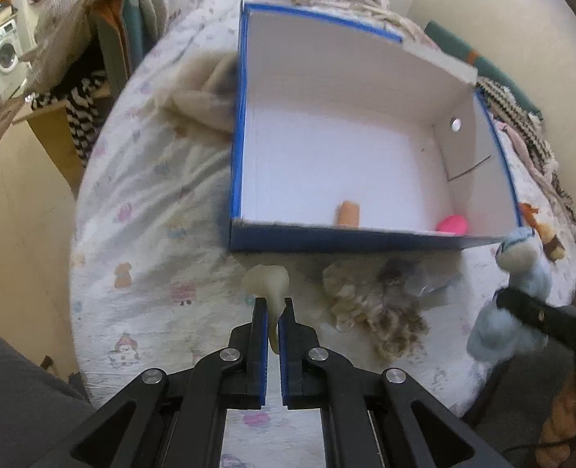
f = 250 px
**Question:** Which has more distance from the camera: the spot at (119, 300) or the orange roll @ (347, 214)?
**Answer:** The orange roll @ (347, 214) is more distant.

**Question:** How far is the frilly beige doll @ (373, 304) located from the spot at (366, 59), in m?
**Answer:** roughly 0.281 m

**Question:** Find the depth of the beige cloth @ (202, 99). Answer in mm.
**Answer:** Its depth is about 265 mm.

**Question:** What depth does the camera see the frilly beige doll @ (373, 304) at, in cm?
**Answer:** It's roughly 23.7 cm from the lens.

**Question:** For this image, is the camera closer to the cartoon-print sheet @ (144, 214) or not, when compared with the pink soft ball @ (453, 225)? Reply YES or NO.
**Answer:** YES.

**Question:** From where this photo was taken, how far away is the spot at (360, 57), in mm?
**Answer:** Close to 238 mm.

